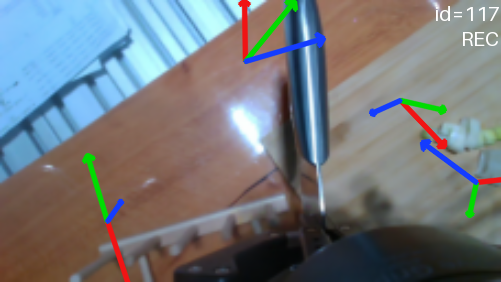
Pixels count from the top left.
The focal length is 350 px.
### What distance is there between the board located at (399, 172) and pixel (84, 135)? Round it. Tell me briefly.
Around 14 inches.

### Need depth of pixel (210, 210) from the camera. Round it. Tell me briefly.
Looks like 16 inches.

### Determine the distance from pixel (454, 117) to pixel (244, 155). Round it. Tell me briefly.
9 inches or so.

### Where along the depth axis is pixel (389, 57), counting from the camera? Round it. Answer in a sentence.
The camera is 16 inches from pixel (389, 57).

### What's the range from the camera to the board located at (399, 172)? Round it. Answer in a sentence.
The camera is 15 inches from the board located at (399, 172).

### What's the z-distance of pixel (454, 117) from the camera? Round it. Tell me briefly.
Estimated at 15 inches.

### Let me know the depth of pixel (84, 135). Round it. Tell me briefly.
16 inches.

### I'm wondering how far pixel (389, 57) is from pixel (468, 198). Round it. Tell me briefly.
About 7 inches, straight-line.

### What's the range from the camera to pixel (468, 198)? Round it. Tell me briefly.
Estimated at 15 inches.

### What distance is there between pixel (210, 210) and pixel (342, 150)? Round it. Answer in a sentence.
That's roughly 6 inches.

